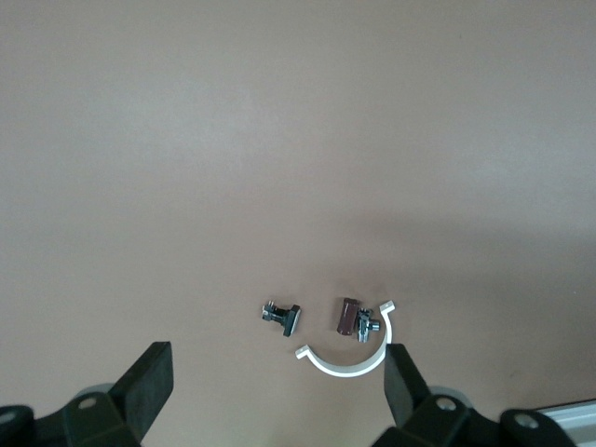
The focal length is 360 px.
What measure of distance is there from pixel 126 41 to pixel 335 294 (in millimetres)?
563

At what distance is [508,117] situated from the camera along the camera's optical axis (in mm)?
595

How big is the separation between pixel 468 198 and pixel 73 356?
31.14 inches

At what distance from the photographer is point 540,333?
65.0cm

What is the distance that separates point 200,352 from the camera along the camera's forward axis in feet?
2.23

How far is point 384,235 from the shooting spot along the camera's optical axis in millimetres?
634

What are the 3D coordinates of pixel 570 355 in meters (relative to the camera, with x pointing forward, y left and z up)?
(0.654, -0.493, -0.234)

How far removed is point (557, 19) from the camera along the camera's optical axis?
57.0cm

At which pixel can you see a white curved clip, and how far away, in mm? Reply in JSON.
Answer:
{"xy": [347, 371], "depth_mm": 658}

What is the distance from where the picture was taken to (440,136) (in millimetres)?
604

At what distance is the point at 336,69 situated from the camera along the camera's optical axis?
23.38 inches

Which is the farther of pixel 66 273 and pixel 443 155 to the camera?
pixel 66 273

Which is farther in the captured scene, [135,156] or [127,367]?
[127,367]

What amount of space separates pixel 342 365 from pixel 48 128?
676mm

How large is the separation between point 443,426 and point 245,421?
70.1 centimetres

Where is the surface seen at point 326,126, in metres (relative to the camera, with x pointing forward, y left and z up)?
(0.609, -0.043, 0.171)

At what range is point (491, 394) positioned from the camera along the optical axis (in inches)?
26.43

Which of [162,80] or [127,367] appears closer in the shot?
[162,80]
